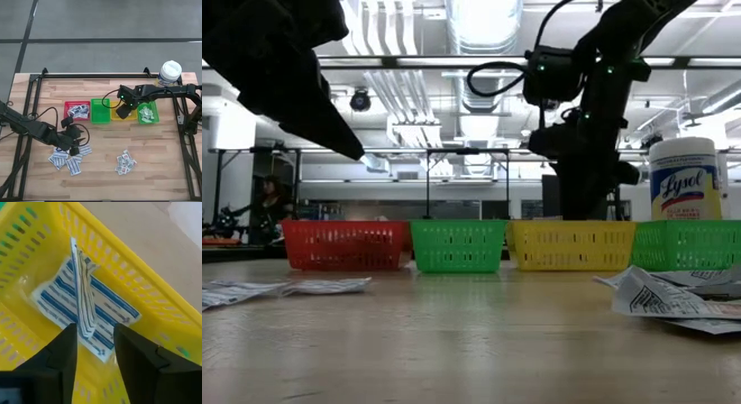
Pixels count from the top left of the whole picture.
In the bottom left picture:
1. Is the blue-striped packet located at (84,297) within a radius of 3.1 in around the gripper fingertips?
Yes
